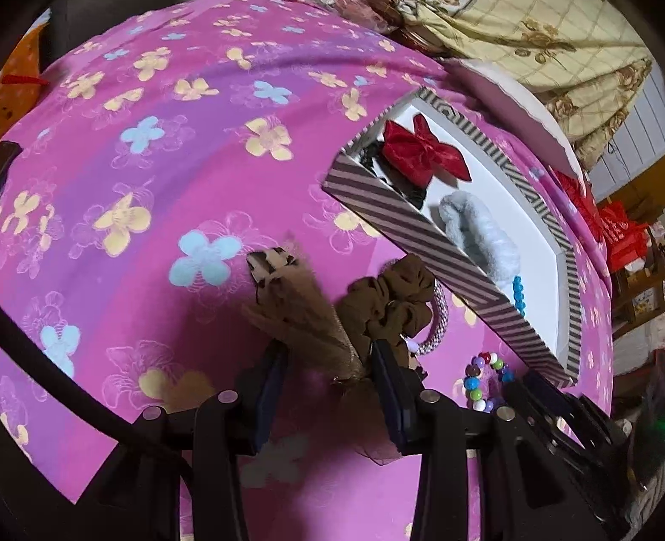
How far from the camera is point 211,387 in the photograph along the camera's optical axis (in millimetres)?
110

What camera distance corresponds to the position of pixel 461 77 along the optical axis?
1.269ft

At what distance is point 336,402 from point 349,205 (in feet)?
0.409

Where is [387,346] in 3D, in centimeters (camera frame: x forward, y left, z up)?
(10.8, -2.4, -3.2)

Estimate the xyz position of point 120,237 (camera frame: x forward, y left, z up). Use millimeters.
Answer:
(114, 122, 20)

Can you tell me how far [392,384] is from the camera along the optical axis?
0.084 m

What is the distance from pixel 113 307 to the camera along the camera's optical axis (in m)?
0.102

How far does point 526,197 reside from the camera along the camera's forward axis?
28.1 cm

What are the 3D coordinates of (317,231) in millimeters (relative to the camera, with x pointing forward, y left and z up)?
(163, 10, 24)

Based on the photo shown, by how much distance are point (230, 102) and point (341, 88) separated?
13.2cm

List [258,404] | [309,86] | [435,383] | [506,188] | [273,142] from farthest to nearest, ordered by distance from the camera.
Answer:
[506,188] → [309,86] → [273,142] → [435,383] → [258,404]

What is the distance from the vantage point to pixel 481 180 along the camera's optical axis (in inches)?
10.64

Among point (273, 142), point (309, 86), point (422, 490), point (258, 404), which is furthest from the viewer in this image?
point (309, 86)

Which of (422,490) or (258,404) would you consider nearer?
(422,490)

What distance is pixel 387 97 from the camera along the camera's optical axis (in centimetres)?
26.2

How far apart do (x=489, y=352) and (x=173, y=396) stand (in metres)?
0.216

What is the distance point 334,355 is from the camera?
10.6 cm

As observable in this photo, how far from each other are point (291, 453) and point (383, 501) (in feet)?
0.233

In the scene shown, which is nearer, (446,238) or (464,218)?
(446,238)

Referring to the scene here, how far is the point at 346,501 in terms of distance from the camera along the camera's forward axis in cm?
10.6

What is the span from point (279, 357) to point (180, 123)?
0.618 feet

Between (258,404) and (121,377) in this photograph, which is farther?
(121,377)
